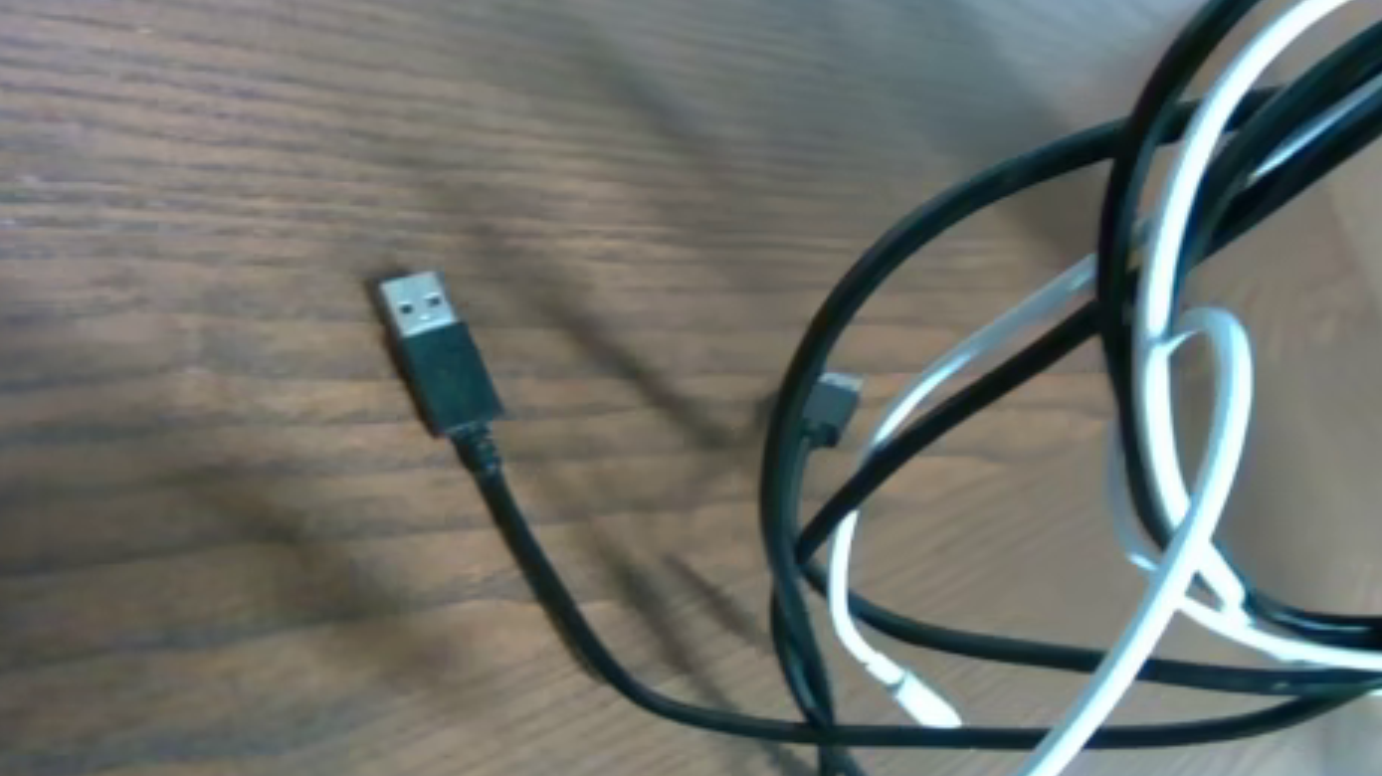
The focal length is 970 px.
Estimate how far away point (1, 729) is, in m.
0.141
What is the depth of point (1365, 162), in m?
0.860
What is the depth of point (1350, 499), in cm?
64.6
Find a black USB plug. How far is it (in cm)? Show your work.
Position in the image: (437, 353)
Edge pixels: (403, 276), (468, 427)
Span in the image = √((468 - 403)² + (427 - 276)²) = 164 px
Real span ≈ 3.5 cm
Depth = focal length × real span / span in the image = 970 × 3.5 / 164 = 20.7 cm
